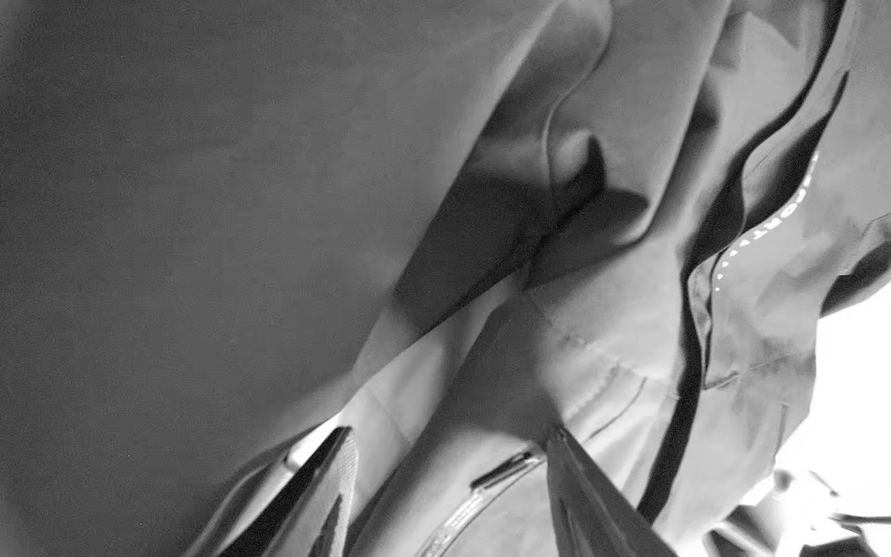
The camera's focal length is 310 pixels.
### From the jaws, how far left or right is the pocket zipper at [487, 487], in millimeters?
Right by 13 mm

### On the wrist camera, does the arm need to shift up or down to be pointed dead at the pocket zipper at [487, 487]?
Down

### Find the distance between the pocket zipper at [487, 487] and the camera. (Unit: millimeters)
108 mm

